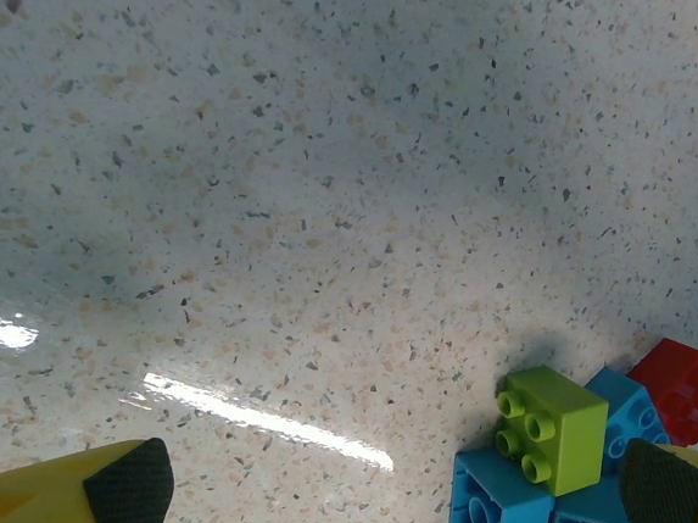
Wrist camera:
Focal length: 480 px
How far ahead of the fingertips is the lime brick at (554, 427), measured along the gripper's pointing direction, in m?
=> 0.050 metres
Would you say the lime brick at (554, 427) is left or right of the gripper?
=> right
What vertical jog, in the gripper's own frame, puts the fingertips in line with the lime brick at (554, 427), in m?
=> down by 0.035 metres
